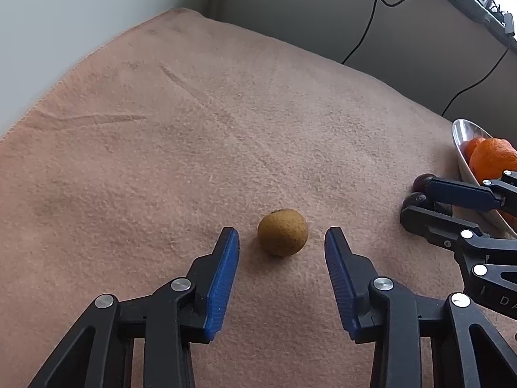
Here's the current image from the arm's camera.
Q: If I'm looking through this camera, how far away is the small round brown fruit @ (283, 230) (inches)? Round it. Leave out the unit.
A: 5
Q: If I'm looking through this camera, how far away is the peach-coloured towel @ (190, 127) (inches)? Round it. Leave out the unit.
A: 7
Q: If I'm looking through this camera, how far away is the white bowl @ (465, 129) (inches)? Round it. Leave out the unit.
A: 11
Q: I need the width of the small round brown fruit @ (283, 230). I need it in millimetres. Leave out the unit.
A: 25
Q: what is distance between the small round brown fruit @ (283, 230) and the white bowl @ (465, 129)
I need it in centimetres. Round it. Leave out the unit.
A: 29
